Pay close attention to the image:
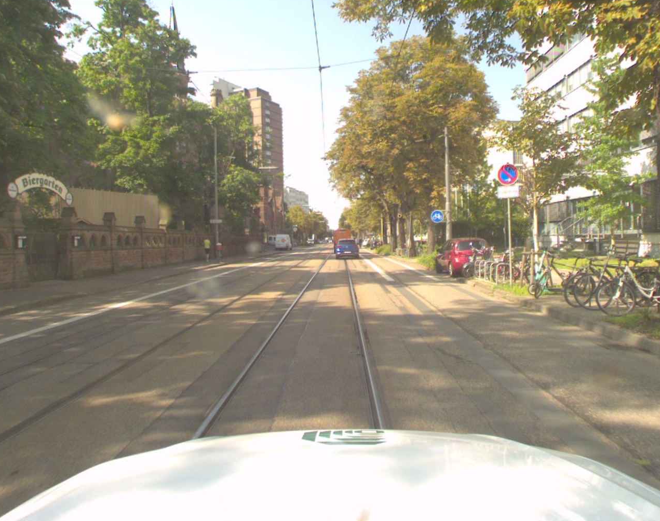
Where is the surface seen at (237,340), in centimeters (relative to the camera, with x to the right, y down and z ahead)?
(-140, 118, 767)

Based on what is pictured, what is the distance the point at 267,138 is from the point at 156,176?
18.0m

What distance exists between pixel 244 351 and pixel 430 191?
76.1 ft

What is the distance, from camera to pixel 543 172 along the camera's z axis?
43.9 ft

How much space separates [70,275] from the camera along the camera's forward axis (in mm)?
20021

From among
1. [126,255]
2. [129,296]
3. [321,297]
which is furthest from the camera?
[126,255]

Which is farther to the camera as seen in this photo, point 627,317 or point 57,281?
point 57,281

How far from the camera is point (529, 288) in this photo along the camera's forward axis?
1255 cm

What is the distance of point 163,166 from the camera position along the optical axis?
34422mm

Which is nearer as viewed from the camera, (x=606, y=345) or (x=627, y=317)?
(x=606, y=345)

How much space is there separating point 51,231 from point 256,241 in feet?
141

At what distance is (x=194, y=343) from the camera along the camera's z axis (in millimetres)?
7568

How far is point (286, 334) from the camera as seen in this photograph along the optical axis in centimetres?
806

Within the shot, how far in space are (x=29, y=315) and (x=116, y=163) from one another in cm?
2559

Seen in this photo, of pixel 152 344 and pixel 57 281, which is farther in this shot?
pixel 57 281

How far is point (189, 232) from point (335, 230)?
69.7ft

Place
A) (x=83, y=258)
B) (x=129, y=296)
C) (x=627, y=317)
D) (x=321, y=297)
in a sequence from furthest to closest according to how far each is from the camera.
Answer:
(x=83, y=258) > (x=129, y=296) > (x=321, y=297) > (x=627, y=317)

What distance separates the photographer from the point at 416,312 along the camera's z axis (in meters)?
10.3

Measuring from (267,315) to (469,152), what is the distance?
2222cm

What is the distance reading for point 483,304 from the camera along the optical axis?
11319mm

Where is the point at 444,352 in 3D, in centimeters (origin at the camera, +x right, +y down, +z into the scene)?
(150, 119, 666)

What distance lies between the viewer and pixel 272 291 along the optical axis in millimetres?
14711

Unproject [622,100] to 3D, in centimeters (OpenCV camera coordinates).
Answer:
(543, -294, 917)
